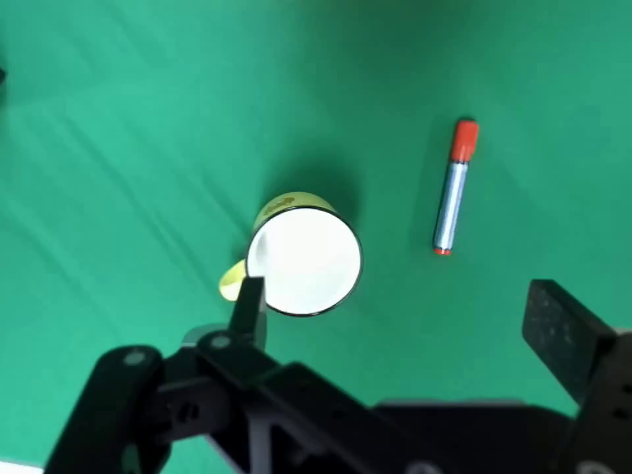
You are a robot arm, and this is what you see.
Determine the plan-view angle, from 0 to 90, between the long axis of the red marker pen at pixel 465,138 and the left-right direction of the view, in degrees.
roughly 82°
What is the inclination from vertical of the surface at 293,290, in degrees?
roughly 37°
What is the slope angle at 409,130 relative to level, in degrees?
roughly 0°
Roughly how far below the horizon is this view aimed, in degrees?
roughly 72°
